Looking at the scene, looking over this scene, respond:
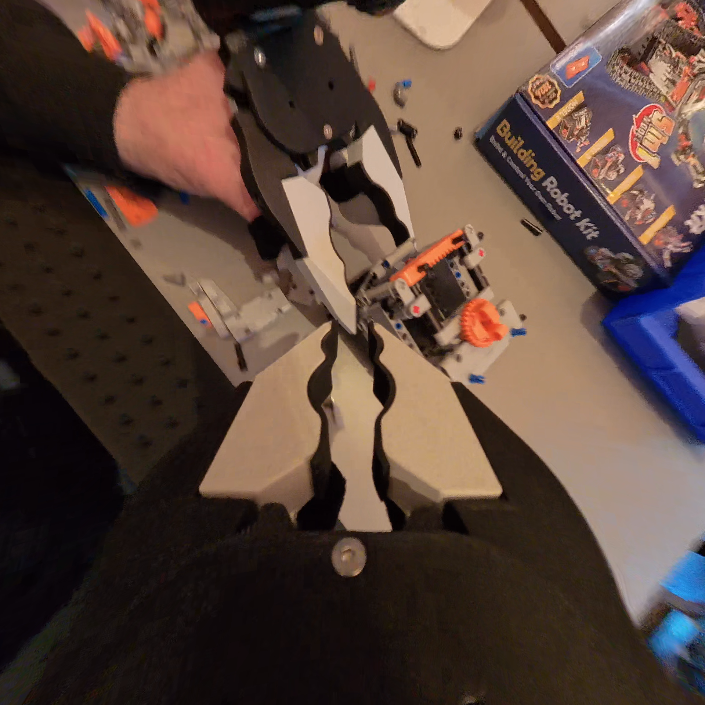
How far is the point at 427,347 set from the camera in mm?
198

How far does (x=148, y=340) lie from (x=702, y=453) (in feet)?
1.869

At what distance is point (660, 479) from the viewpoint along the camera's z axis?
315mm

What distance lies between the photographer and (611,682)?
0.038 metres

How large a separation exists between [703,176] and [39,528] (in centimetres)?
63.7

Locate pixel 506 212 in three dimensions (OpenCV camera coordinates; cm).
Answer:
(16.4, -14.8, 31.4)

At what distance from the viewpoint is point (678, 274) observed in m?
0.271

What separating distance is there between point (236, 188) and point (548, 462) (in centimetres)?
35.9

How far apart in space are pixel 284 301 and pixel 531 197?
0.897 ft

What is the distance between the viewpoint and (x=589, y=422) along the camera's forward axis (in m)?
0.309

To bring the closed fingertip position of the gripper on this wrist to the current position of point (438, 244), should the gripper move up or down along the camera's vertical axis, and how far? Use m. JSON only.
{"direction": "up", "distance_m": 0.054}

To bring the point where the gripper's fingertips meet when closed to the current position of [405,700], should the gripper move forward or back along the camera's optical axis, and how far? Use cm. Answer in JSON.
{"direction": "back", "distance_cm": 11.6}

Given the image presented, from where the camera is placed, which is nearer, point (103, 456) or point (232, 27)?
point (232, 27)

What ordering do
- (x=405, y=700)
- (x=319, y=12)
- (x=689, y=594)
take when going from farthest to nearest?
(x=689, y=594), (x=319, y=12), (x=405, y=700)

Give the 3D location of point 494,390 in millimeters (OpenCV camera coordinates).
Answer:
(143, 39, 297)

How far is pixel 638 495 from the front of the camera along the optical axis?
0.310 m

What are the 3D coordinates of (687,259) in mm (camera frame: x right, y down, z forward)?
(309, -86, 273)

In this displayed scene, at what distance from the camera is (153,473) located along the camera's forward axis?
66 mm

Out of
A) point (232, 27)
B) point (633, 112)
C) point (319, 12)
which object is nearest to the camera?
point (232, 27)

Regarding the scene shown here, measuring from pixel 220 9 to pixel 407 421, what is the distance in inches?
7.51

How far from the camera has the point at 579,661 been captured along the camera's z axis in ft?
0.129

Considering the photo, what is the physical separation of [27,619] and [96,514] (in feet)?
0.269

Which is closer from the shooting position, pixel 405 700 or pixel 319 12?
pixel 405 700

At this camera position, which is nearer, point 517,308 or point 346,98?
point 346,98

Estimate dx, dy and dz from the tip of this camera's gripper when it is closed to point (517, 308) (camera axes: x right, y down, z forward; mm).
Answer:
(171, -30, 155)

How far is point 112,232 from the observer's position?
25.1 centimetres

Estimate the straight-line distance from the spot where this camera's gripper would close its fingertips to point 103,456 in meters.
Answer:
0.293
